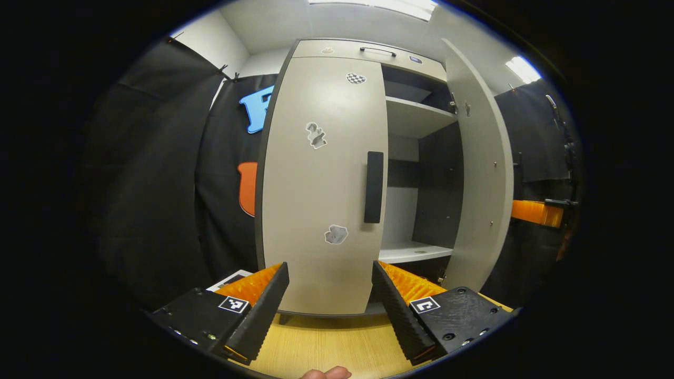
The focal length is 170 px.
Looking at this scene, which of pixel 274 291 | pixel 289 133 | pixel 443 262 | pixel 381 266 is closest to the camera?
pixel 274 291

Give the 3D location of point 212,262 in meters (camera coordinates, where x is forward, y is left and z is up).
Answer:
(0.633, 0.645, -0.421)

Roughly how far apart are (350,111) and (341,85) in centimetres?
8.9

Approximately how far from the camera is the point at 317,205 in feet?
1.051

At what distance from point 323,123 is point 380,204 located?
213mm

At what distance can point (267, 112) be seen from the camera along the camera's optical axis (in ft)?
0.996

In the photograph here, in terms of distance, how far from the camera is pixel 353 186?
324 millimetres

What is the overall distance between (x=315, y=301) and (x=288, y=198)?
0.295 metres

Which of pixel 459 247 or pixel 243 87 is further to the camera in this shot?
pixel 243 87

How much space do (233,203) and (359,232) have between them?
625 mm

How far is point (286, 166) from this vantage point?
31.4 cm

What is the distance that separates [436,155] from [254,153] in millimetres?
754

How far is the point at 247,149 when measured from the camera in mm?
692

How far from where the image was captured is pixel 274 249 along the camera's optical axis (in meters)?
0.316

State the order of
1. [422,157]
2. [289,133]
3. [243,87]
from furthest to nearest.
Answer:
[243,87] → [422,157] → [289,133]

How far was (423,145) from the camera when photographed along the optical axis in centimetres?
56.7

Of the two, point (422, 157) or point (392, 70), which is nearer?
point (392, 70)

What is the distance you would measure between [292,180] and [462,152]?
1.485 ft

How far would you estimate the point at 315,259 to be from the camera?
1.058ft

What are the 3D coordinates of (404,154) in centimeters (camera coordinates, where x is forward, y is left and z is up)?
(60.1, -26.4, 16.6)

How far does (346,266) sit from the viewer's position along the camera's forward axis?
32.7cm

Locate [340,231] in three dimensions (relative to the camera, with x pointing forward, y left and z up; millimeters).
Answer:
(324, -10, -89)
